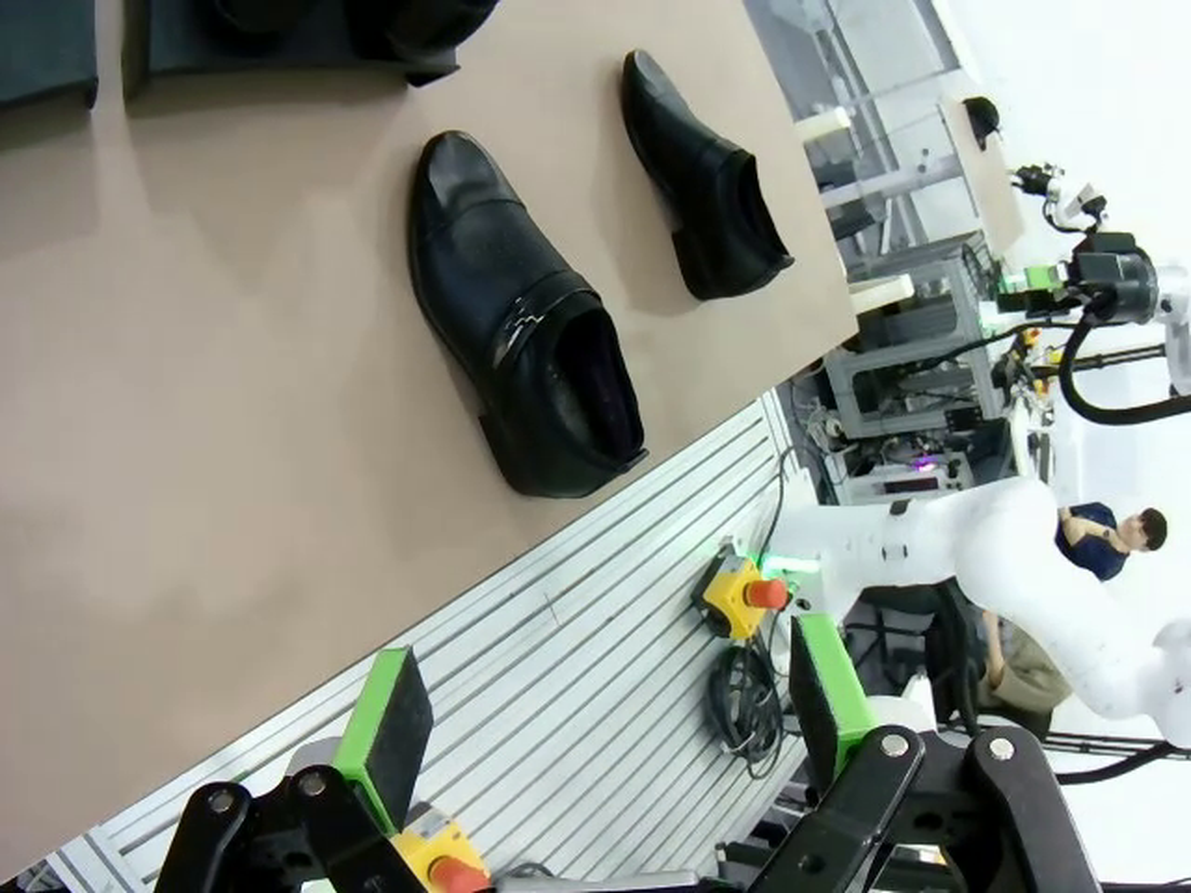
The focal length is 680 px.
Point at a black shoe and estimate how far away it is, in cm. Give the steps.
Location: (518, 317)
Endpoints: (447, 347), (584, 280)
Size in the image = √((584 - 447)² + (347 - 280)²) = 153 px
Actual size ≈ 10.2 cm
Depth = focal length · actual size / size in the image = 680 · 10.2 / 153 = 45.3 cm
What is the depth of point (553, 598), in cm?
68.1
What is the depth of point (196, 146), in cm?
33.4
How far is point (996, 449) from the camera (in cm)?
258.8
